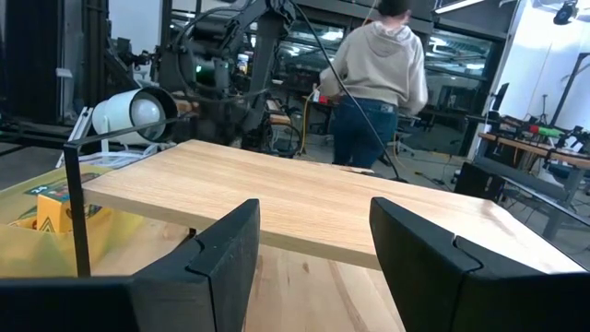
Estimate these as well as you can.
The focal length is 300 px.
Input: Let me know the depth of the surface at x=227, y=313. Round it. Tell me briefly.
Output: Depth: 3 inches.
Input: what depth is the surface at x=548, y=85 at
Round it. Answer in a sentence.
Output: The camera is 135 inches from the surface at x=548, y=85.
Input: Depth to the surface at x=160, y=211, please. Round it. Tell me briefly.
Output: Somewhere near 9 inches.
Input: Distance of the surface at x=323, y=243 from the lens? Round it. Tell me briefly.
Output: Roughly 8 inches from the viewpoint.
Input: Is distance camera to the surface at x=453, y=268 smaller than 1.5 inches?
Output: No.
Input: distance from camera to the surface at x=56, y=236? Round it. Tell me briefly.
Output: 12 inches.
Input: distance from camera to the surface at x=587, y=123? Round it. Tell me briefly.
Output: Estimated at 127 inches.
